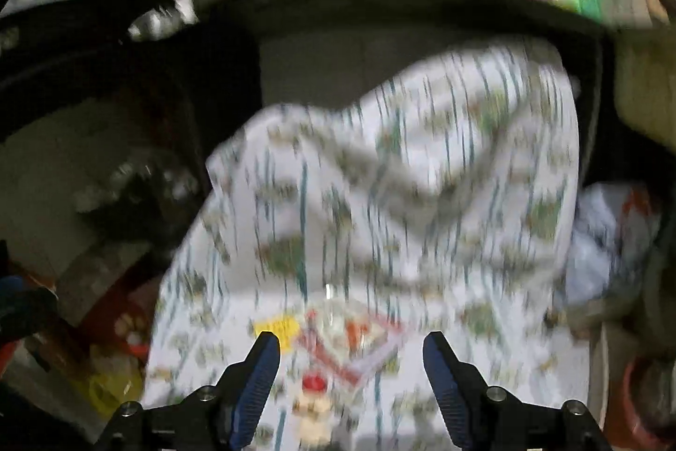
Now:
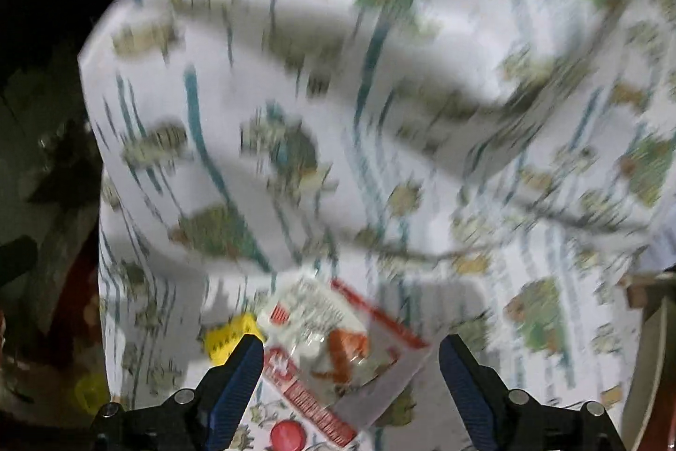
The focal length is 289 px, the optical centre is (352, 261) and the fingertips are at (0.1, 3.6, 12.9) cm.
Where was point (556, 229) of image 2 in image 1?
[488, 272]
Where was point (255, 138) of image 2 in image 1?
[327, 201]
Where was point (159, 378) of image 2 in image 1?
[209, 356]
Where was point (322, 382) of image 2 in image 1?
[339, 350]
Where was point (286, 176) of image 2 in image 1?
[337, 223]
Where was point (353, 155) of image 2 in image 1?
[366, 221]
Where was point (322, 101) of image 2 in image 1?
[354, 190]
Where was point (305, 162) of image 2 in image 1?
[346, 217]
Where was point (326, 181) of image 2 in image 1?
[354, 232]
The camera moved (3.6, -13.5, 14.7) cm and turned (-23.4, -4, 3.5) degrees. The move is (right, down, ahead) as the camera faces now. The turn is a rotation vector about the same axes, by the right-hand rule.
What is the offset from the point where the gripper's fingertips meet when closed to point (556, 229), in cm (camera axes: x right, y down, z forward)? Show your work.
In image 1: (488, 272)
Lens distortion: too large to triangulate
Depth ≈ 24.2 cm
Right of the camera ≈ 21.1 cm
Down from the camera ≈ -3.3 cm
Offset = (right, down, depth) - fingertips = (21.1, -3.3, 24.2) - (0.1, 3.6, 12.9) = (21.0, -6.9, 11.3) cm
Between the fingers? no
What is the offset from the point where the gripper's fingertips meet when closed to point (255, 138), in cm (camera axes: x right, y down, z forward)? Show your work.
In image 1: (327, 201)
Lens distortion: too large to triangulate
Depth ≈ 13.9 cm
Right of the camera ≈ -5.2 cm
Down from the camera ≈ -6.6 cm
Offset = (right, down, depth) - fingertips = (-5.2, -6.6, 13.9) - (0.1, 3.6, 12.9) = (-5.3, -10.2, 1.0) cm
Between the fingers? no
